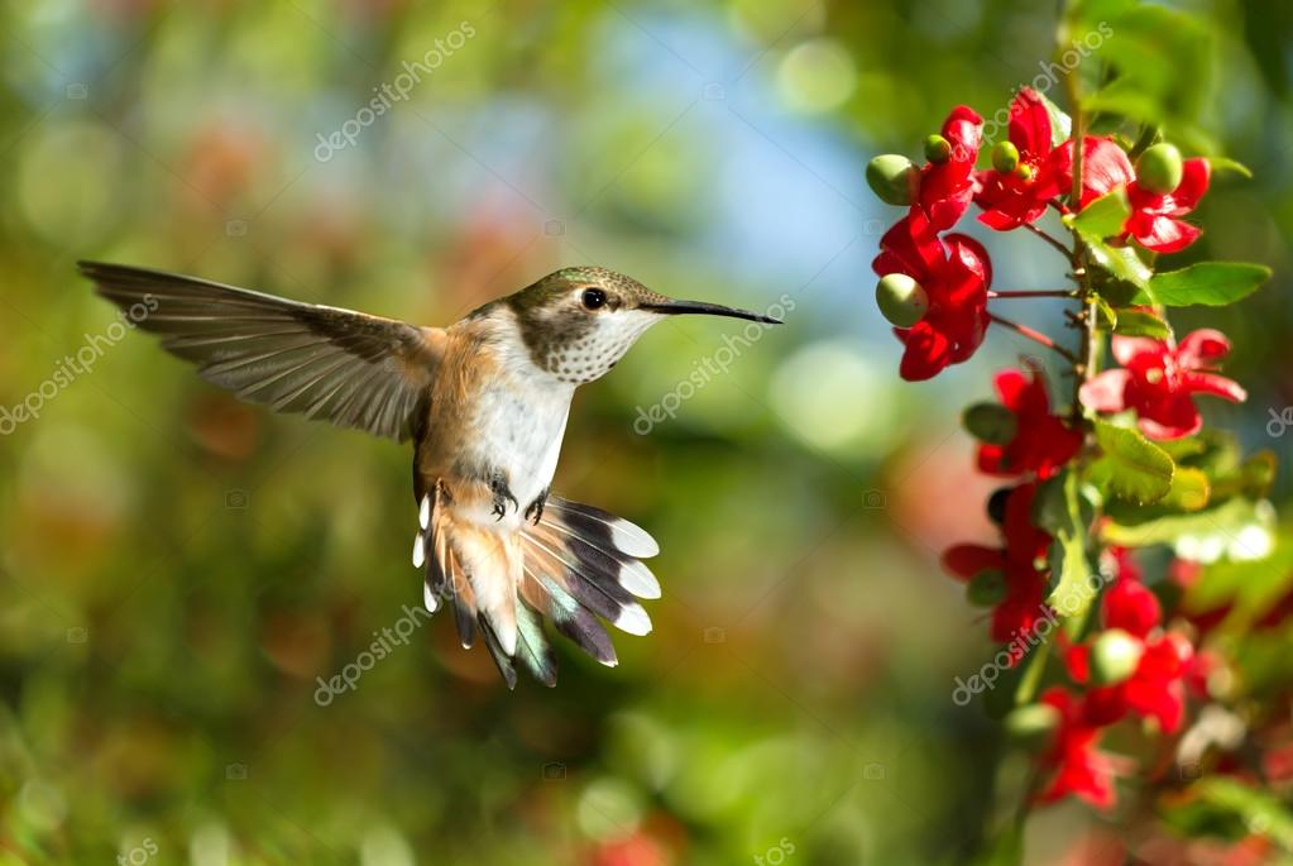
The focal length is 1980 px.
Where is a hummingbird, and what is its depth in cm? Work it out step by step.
Pixel: (455, 431)
Edges: (82, 262), (657, 582)
Size in pixels = √((657 - 82)² + (582 - 262)²) = 658 px
True size ≈ 7.9 cm
Depth = focal length · true size / size in pixels = 1980 · 7.9 / 658 = 23.8 cm
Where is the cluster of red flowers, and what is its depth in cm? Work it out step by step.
Pixel: (1028, 420)
Edges: (1018, 95), (1111, 803)
Size in pixels = √((1111 - 1018)² + (803 - 95)²) = 714 px
True size ≈ 9.7 cm
Depth = focal length · true size / size in pixels = 1980 · 9.7 / 714 = 26.9 cm
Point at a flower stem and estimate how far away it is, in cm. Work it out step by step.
Pixel: (1080, 253)
Edges: (1074, 70), (1080, 421)
Size in pixels = √((1080 - 1074)² + (421 - 70)²) = 351 px
True size ≈ 4.5 cm
Depth = focal length · true size / size in pixels = 1980 · 4.5 / 351 = 25.4 cm
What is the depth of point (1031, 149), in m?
0.247
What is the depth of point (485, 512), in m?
0.241
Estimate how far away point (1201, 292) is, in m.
0.241
